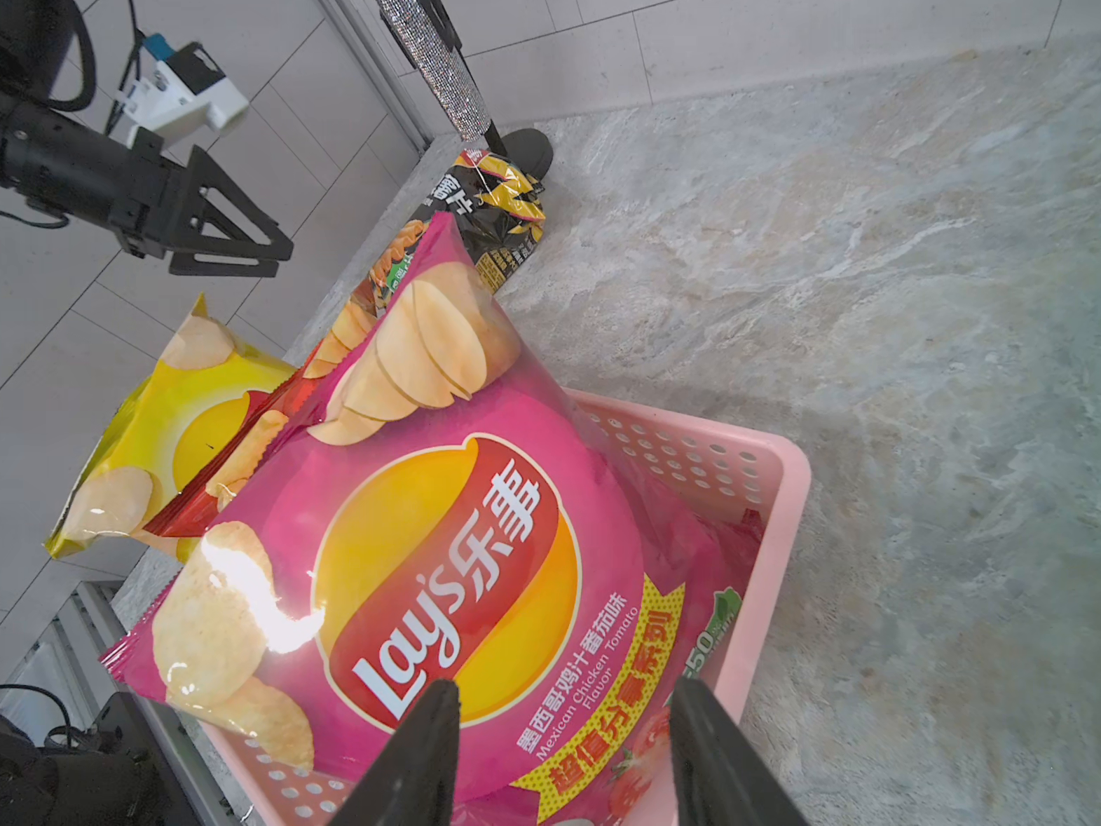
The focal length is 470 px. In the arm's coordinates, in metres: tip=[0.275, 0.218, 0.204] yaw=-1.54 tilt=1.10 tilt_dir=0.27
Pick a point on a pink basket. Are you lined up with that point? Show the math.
Pink basket: at (778, 510)
Spot straight below the gripper: (725, 736)
Gap right in the image ≈ 0.048 m
Gap up in the image ≈ 0.074 m
Image right, in the arm's axes = (cos(yaw), sin(yaw)) = (cos(-1.54), sin(-1.54)) = (0.031, -1.000)
Image up, in the arm's axes = (-sin(yaw), cos(yaw)) = (1.000, 0.031)
Move = gap right × image right + gap up × image up = 0.048 × (0.031, -1.000) + 0.074 × (1.000, 0.031) = (0.075, -0.046) m
Goal = tip + move = (0.275, 0.218) + (0.075, -0.046) = (0.350, 0.172) m
Length of the move = √(0.075² + (-0.046)²) = 0.088 m
Lined up (within 0.02 m)? 0.088 ≥ 0.02, so no
